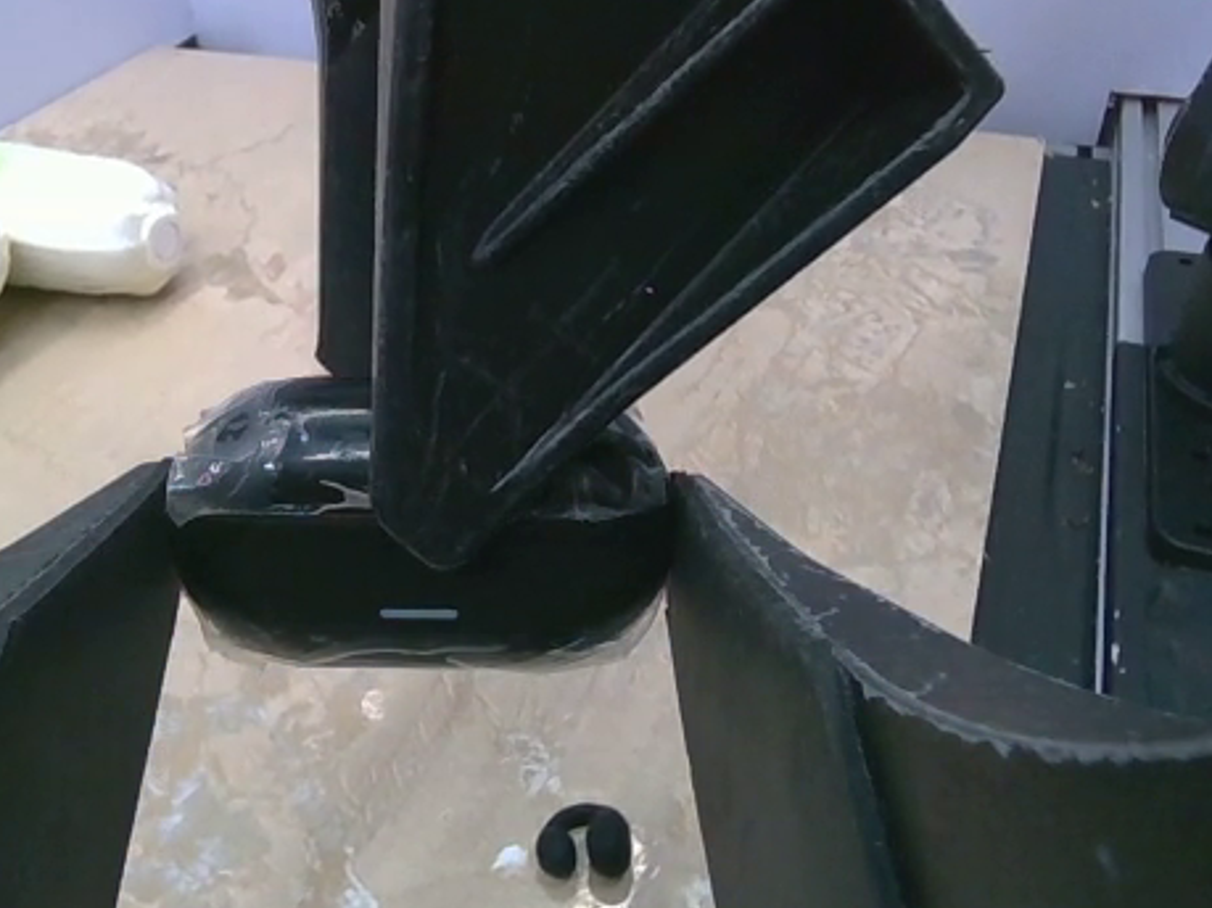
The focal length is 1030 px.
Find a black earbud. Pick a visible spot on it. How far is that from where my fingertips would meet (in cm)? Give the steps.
Where the fingertips would meet: at (421, 513), depth: about 14.8 cm
Black earbud: at (606, 824), depth: about 29.0 cm
Forward = object depth - fingertip depth = 29.0 - 14.8 = 14.2 cm
Right of the fingertips: about 4.4 cm
Down from the fingertips: about 11.2 cm
Total distance = sqrt(forward^2 + right^2 + down^2) = sqrt(14.2^2 + 4.4^2 + 11.2^2) = 18.6 cm
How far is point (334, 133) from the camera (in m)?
0.20
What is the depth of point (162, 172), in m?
0.68
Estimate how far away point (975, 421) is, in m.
0.42
